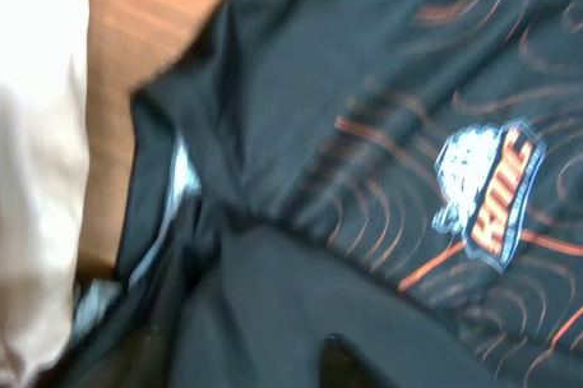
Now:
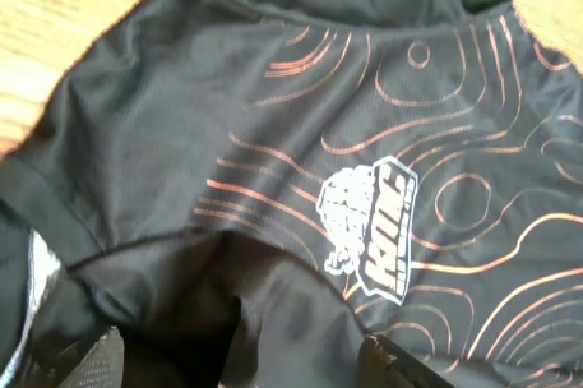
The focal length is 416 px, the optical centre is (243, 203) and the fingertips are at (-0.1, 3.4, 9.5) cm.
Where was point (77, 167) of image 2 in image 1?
[227, 89]
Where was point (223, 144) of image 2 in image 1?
[359, 87]
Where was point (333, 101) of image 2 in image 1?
[475, 56]
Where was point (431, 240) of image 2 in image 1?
[546, 214]
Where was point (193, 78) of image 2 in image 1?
[341, 16]
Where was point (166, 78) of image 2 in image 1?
[316, 12]
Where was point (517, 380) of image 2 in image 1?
out of view
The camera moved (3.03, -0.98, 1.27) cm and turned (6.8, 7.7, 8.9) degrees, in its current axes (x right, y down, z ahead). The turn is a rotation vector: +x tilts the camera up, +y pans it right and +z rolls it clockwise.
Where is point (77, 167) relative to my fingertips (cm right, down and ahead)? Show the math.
In image 1: (227, 89)
Lens distortion: small
Without the rotation = (227, 89) rotated by (-6.8, -7.7, -8.9) degrees = (158, 147)
Shift in x = 158 - 77 = 81 px
Pixels from centre = 158 - 243 = -85 px
Depth = (focal length * move right - pixels from centre * move ahead) / shift = (416 * 3.03 - (-85) * 1.27) / 81 = (1260.48 - (-107.95)) / 81 = 1368.43 / 81 = 16.9 cm
Right of the camera = (x - centre x) * depth / focal length = (77 - 243) * 16.9 / 416 = -6.7 cm
Down from the camera = (y - centre y) * depth / focal length = (167 - 203) * 16.9 / 416 = -1.5 cm
Offset = (right, down, depth) - fingertips = (-6.7, -1.5, 16.9) - (-0.1, 3.4, 9.5) = (-6.6, -4.9, 7.4) cm
Is that point where the fingertips would close? no
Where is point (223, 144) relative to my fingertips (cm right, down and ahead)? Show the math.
In image 1: (359, 87)
Lens distortion: small
Without the rotation = (359, 87) rotated by (-6.8, -7.7, -8.9) degrees = (284, 129)
Shift in x = 284 - 223 = 61 px
Pixels from centre = 284 - 243 = 41 px
Depth = (focal length * move right - pixels from centre * move ahead) / shift = (416 * 3.03 - 41 * 1.27) / 61 = (1260.48 - 52.07) / 61 = 1208.41 / 61 = 19.8 cm
Right of the camera = (x - centre x) * depth / focal length = (223 - 243) * 19.8 / 416 = -1.0 cm
Down from the camera = (y - centre y) * depth / focal length = (144 - 203) * 19.8 / 416 = -2.8 cm
Offset = (right, down, depth) - fingertips = (-1.0, -2.8, 19.8) - (-0.1, 3.4, 9.5) = (-0.9, -6.2, 10.3) cm
Is that point where the fingertips would close? no
